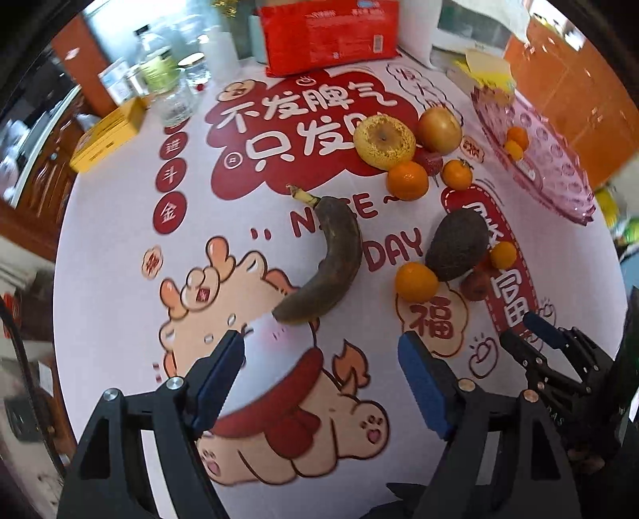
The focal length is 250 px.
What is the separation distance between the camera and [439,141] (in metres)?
0.249

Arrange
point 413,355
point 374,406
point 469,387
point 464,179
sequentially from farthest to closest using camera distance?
1. point 464,179
2. point 374,406
3. point 413,355
4. point 469,387

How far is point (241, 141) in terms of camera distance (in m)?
0.296

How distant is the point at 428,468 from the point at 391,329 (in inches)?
6.61

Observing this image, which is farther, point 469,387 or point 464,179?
point 464,179

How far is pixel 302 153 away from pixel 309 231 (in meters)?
0.112

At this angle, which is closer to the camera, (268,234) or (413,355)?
(413,355)

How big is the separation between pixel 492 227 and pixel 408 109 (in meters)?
0.226

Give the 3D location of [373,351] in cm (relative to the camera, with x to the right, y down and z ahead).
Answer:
(5.2, 7.5, 21.8)

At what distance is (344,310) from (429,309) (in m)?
0.088

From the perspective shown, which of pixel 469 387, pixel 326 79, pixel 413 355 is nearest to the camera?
pixel 469 387

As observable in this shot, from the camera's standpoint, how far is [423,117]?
0.813 ft

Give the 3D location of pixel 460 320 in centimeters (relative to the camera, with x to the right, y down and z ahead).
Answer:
(14.9, 5.2, 22.3)

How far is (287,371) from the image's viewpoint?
0.706ft

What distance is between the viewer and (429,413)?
2.89 inches

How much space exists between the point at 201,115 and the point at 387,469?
1.825 ft

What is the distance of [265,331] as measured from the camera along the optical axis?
226 millimetres

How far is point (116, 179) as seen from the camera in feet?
0.972

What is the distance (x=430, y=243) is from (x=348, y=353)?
0.475 feet

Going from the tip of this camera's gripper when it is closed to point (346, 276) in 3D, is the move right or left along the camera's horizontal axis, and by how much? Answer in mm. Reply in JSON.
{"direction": "right", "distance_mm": 25}

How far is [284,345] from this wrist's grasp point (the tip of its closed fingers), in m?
0.103

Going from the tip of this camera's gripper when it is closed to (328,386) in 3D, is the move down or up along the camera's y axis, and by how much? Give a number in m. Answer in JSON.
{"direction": "down", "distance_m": 0.072}

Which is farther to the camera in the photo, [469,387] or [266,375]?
[266,375]

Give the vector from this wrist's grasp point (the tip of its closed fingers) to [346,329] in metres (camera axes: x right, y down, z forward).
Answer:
(0.027, 0.020, 0.095)

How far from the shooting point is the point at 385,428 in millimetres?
196

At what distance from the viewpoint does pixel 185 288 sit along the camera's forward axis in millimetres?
240

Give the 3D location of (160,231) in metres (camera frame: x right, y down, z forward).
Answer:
(-0.198, -0.050, 0.261)
